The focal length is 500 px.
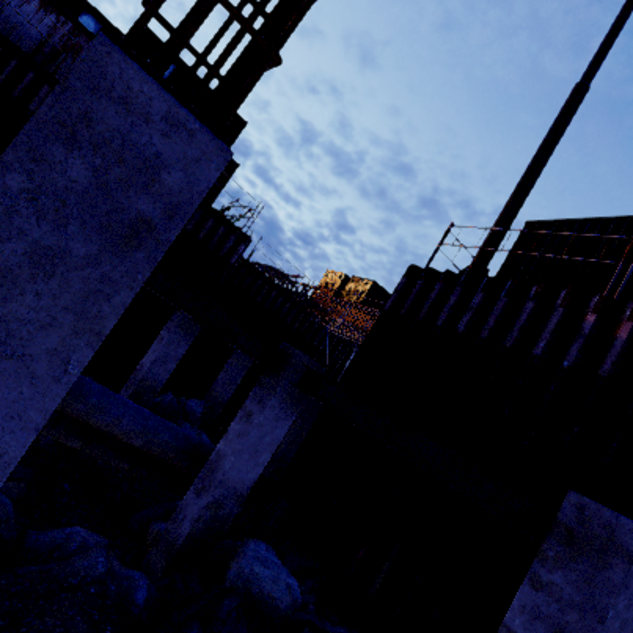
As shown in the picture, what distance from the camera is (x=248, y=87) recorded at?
1869mm

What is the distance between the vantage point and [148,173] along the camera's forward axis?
5.46 ft

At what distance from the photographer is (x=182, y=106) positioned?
67.7 inches

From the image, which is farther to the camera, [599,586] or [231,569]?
[231,569]

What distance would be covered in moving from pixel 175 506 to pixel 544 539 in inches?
297

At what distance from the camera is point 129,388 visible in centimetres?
1215

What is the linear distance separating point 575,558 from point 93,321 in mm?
4492

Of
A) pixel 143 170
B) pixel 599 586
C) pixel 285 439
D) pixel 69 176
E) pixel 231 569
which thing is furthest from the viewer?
pixel 285 439

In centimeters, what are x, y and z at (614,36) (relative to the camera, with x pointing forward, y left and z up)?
(1231, -697, 667)

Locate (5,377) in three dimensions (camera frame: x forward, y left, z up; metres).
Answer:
(1.55, 1.02, -0.20)

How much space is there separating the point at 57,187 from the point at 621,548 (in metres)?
4.83

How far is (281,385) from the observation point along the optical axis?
8.30m

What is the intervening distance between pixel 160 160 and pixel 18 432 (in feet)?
3.42

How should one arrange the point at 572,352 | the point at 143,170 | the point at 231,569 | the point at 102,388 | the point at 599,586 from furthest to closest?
the point at 102,388 > the point at 572,352 > the point at 231,569 > the point at 599,586 > the point at 143,170

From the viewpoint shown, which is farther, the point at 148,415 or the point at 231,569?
the point at 148,415

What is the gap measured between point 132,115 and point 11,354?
890 millimetres

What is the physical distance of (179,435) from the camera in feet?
32.1

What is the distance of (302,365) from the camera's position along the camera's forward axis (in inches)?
333

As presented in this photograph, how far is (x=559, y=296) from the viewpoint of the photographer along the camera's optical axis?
8919mm

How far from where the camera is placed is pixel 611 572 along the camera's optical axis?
4387 mm

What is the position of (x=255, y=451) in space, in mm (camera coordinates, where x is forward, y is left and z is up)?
(8282, 1044, -2153)

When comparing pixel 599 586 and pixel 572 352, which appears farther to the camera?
pixel 572 352

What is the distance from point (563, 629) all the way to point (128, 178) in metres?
4.71
